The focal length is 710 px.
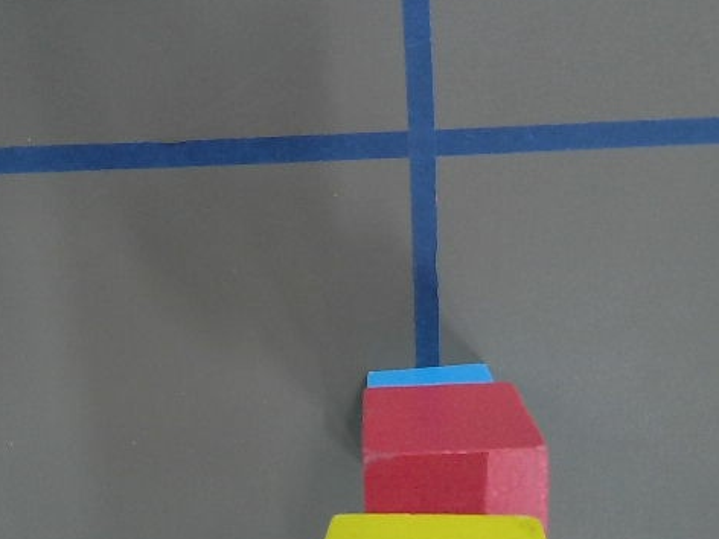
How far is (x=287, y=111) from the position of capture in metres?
0.27

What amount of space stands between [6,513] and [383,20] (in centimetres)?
25.7

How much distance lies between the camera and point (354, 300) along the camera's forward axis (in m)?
0.28

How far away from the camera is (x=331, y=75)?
264 mm

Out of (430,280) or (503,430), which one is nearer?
(503,430)

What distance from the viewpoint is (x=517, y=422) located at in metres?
0.21

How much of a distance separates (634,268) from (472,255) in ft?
0.21

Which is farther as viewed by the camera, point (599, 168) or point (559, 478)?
point (559, 478)

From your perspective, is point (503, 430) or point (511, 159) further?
point (511, 159)

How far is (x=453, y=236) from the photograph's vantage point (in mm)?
276

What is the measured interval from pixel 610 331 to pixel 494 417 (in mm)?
93

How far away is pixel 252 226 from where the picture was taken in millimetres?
277

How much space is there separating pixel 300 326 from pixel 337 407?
38 mm

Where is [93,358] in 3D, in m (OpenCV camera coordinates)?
(-0.108, 0.036, 0.290)

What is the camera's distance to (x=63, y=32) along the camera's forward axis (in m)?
0.26

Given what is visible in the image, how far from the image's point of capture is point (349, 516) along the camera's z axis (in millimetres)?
166

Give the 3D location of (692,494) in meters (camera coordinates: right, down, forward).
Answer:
(0.142, 0.096, 0.298)

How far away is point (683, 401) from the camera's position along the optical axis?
28.9cm

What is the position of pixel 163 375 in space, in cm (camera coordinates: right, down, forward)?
(-8.0, 4.3, 29.1)

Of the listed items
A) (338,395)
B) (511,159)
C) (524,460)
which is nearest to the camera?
(524,460)

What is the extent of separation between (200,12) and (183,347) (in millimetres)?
129

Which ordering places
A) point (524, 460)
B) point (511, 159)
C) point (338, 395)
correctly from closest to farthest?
1. point (524, 460)
2. point (511, 159)
3. point (338, 395)

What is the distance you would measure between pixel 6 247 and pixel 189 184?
0.252 feet
